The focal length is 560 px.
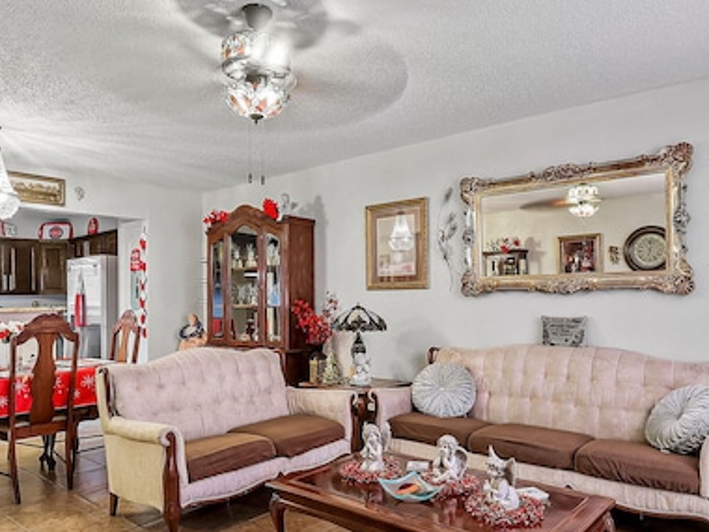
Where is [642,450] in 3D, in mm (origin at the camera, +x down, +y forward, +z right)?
(966, 2886, 1493)

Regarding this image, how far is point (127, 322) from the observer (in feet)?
15.4

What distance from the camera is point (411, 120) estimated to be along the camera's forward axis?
4.07m

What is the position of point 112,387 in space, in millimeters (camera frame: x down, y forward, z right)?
(700, 3101, -1390)

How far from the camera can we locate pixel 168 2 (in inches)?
96.0

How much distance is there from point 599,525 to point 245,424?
7.36 ft

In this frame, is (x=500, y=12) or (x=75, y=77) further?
(x=75, y=77)

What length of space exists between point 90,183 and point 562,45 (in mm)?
4358

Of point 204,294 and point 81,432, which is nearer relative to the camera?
point 81,432

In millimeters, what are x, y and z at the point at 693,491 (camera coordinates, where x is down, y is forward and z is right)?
(1083, 2644, 1612)

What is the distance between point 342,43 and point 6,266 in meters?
5.95

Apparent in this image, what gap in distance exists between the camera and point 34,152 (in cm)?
451

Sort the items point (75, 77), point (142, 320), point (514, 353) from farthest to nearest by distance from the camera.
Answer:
point (142, 320) > point (514, 353) > point (75, 77)

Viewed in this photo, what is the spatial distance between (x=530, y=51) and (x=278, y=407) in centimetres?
271

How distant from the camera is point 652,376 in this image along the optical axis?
329 cm

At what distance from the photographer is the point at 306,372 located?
4870mm

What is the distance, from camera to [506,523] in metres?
1.98

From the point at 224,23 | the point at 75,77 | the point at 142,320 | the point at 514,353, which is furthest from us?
the point at 142,320

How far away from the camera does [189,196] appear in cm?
626

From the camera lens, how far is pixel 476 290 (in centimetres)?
420

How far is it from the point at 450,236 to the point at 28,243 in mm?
5562

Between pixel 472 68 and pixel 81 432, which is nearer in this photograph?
pixel 472 68

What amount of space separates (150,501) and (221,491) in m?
0.37
